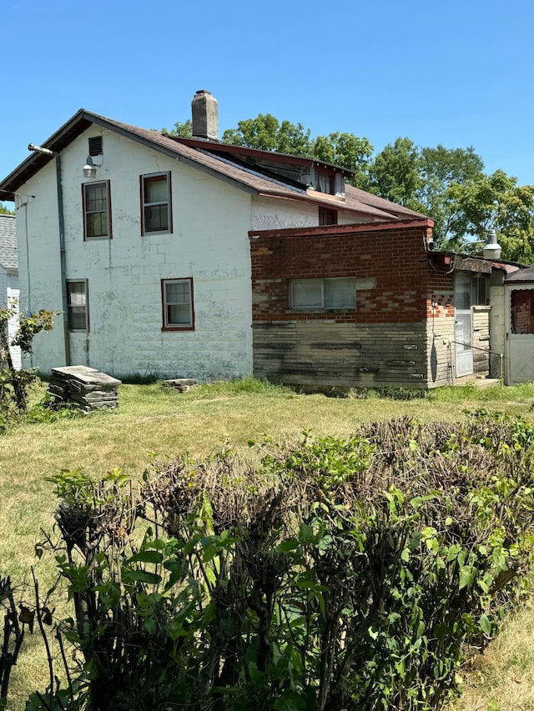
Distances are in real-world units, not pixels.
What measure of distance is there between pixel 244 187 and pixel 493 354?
7339mm

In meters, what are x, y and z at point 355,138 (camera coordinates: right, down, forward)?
(5.67, -13.97, 44.31)

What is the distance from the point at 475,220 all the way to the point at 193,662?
1545 inches

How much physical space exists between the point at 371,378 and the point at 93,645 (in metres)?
12.6

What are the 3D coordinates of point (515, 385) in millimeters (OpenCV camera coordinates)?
(5832, 706, 16172)

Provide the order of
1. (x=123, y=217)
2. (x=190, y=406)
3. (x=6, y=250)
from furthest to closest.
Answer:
(x=6, y=250) > (x=123, y=217) > (x=190, y=406)

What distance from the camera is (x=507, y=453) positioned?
14.6ft

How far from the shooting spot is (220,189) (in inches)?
654

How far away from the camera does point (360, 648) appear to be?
278cm

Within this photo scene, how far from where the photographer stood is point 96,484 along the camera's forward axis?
337 cm

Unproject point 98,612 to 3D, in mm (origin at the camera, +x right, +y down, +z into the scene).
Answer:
(-628, 955, 2557)

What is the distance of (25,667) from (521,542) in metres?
2.81

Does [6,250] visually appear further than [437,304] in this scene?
Yes

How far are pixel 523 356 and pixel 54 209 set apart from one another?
43.7 ft

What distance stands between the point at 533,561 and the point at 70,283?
17.4m

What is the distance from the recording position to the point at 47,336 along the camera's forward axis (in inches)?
797

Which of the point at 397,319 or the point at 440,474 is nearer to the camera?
the point at 440,474

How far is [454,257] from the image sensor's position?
1405 centimetres

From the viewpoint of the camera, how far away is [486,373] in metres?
16.9

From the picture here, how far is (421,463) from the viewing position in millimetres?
4105

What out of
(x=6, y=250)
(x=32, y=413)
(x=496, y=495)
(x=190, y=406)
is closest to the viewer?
(x=496, y=495)

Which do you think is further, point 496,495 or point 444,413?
point 444,413

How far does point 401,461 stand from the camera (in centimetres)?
434
